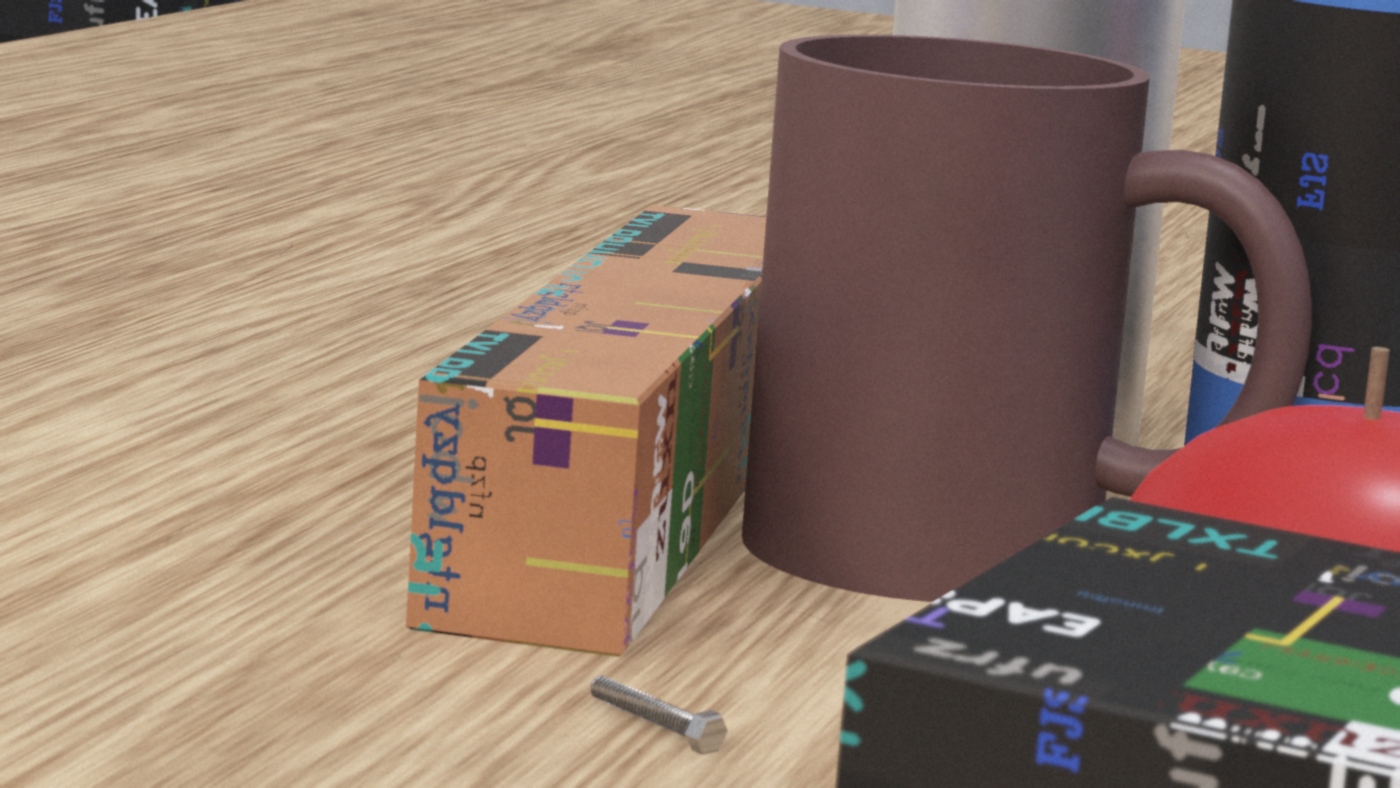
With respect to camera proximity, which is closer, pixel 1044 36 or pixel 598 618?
pixel 598 618

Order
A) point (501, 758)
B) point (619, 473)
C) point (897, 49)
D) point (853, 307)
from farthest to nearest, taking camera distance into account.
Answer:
point (897, 49), point (853, 307), point (619, 473), point (501, 758)

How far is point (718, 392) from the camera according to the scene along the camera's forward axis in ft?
2.044

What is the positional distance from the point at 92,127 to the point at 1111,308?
546 mm

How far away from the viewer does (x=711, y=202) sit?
3.327 feet

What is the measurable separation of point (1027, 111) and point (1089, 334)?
4.7 cm

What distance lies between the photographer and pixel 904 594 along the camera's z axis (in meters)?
0.603

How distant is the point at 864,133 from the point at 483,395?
91 millimetres

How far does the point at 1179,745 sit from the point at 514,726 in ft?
0.626

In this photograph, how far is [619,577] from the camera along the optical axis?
55.3 cm

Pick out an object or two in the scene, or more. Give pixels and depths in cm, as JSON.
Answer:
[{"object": "mug", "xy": [966, 303], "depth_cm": 59.0}, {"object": "bolt", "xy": [664, 714], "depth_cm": 51.7}]

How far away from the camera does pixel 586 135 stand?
3.707 feet

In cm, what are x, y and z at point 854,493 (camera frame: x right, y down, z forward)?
(2.9, 1.9, 60.2)

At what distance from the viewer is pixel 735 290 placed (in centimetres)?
64.4

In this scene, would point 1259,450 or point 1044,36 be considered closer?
point 1259,450

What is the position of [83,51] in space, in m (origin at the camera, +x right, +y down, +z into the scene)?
(-0.240, -0.134, 1.246)

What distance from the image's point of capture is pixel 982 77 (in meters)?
0.648

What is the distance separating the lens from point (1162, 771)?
0.348 m
